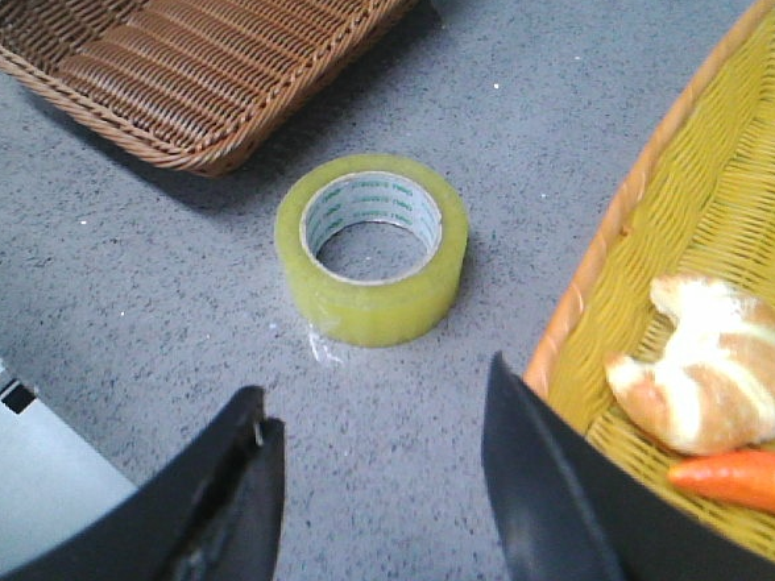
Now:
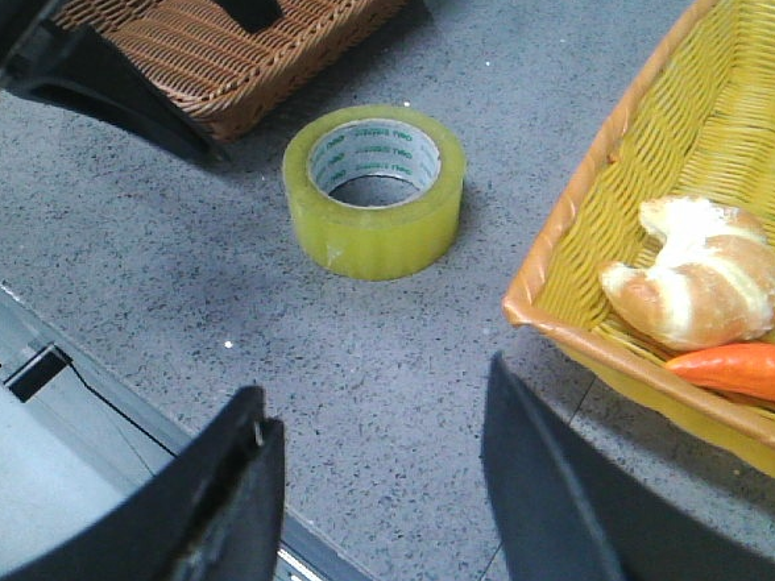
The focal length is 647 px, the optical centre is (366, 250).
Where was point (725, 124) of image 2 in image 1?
[747, 170]
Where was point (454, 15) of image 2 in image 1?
[462, 23]
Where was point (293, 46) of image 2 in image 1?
[288, 83]
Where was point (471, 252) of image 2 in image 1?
[472, 316]
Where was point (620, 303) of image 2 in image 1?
[626, 404]
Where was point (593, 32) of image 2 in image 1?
[611, 48]
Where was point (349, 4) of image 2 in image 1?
[349, 30]
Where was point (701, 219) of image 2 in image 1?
[716, 309]
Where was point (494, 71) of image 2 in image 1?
[503, 96]
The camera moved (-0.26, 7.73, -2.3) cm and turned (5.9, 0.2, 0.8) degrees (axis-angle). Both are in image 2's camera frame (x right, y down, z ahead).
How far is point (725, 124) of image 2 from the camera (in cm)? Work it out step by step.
Match in image 1: (747, 170)
Lens distortion: small
Corrected for the turn = (747, 170) rotated by (-5.9, -0.2, -0.8) degrees = (740, 232)
Parallax in y = 232 - 124 = 108 px
Pixels from centre = 232 - 250 = -18 px
Depth = (focal length * move down - pixels from centre * move ahead) / parallax = (647 * 7.73 - (-18) * (-2.3)) / 108 = (5001.31 - 41.4) / 108 = 4959.91 / 108 = 45.9 cm
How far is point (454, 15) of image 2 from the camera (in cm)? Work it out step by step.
Match in image 1: (462, 23)
Lens distortion: small
Corrected for the turn = (462, 23) rotated by (-5.9, -0.2, -0.8) degrees = (454, 94)
Parallax in y = 94 - 15 = 79 px
Pixels from centre = 94 - 250 = -156 px
Depth = (focal length * move down - pixels from centre * move ahead) / parallax = (647 * 7.73 - (-156) * (-2.3)) / 79 = (5001.31 - 358.8) / 79 = 4642.51 / 79 = 58.8 cm
